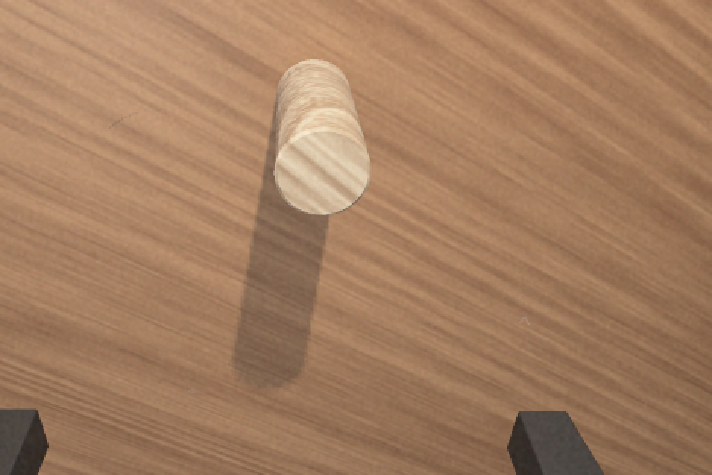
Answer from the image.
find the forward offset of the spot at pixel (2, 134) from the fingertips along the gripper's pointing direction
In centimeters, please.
14.7 cm
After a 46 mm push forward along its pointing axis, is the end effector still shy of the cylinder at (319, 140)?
Yep
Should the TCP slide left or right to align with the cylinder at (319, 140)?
Right
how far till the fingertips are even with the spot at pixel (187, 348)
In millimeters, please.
144 mm
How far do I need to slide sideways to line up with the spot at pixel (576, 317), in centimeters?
Right 13.4 cm
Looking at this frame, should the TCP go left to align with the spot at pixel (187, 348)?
Yep
